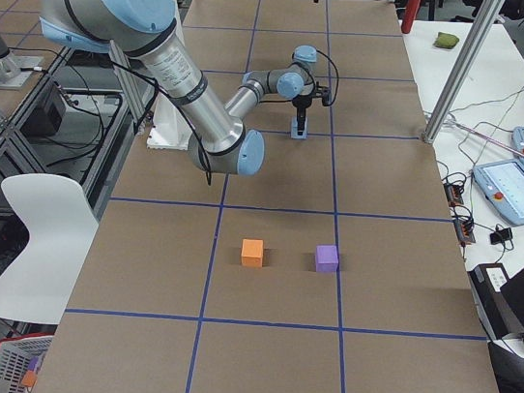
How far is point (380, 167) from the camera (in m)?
1.355
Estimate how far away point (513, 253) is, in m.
1.262
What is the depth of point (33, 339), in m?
1.617
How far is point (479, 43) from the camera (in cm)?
109.0
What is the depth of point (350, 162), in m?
1.369
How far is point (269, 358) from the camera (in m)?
0.956
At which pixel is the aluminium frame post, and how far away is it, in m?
(490, 7), 1.014 m
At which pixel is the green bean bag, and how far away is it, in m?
(447, 41), 2.015 m
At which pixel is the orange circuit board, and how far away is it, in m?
(464, 227), 1.277 m
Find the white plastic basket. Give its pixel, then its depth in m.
(14, 363), 1.657 m
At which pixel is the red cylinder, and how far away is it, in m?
(412, 7), 2.012 m
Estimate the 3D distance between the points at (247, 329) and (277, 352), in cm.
10.4
